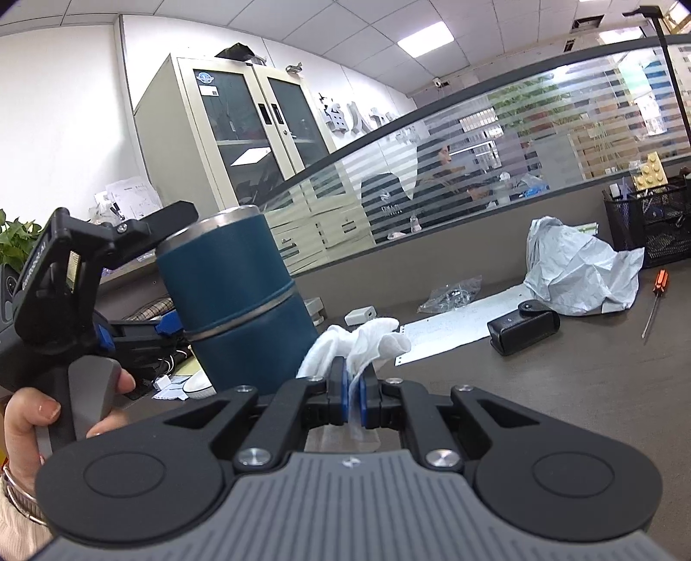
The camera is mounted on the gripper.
**Question:** farther from camera: the point at [509, 383] or the point at [358, 30]?
Options: the point at [509, 383] | the point at [358, 30]
**Answer:** the point at [358, 30]

**Question:** Please tell me the depth of the point at [216, 94] as seen from the camera.
Options: 3983 mm | 966 mm | 2484 mm | 1549 mm
**Answer:** 966 mm

**Question:** how far away is the point at [461, 274] from the point at [509, 383]
Options: 326 mm | 233 mm
**Answer:** 326 mm

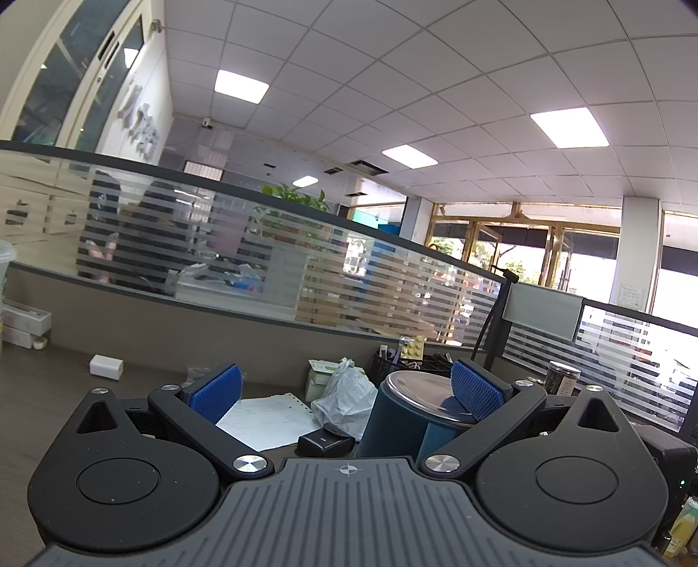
**Question:** farther from camera: the point at [410, 32] or the point at [481, 272]?
Options: the point at [410, 32] | the point at [481, 272]
**Answer:** the point at [410, 32]

**Question:** Please tell me the depth of the point at [352, 151] as seen from the camera.
Options: 8655 mm | 4089 mm
**Answer:** 4089 mm

**Question:** how far away is the point at [216, 325] from the point at [352, 151]
Options: 2025 mm | 4078 mm | 2874 mm | 1428 mm
**Answer:** 4078 mm

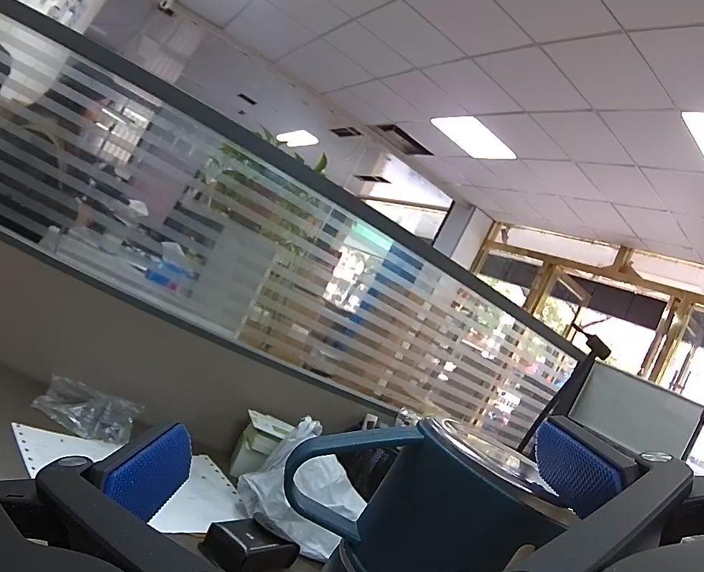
**Question:** farther from camera: the point at [211, 190] or the point at [271, 95]?
Options: the point at [271, 95] | the point at [211, 190]
**Answer:** the point at [271, 95]

**Question:** Please tell me the depth of the point at [391, 39] as seen from the camera.
Options: 6571 mm | 3263 mm
**Answer:** 3263 mm

**Question:** how far away is the point at [359, 128] from the point at [141, 376]
Options: 10672 mm | 4915 mm
**Answer:** 4915 mm

